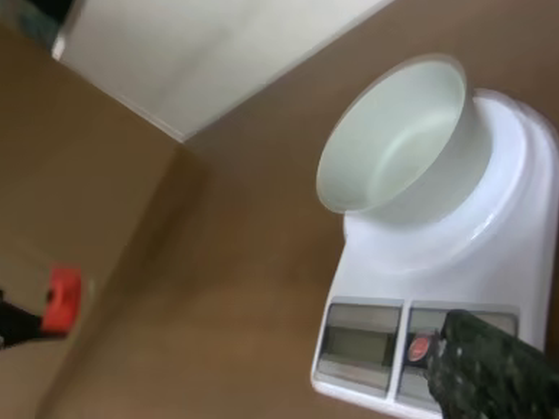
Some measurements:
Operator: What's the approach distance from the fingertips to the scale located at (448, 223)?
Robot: roughly 17.0 centimetres
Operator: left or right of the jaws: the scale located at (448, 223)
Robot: right
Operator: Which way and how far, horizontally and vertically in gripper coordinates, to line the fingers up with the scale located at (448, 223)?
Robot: right: 13.9 centimetres / down: 8.2 centimetres
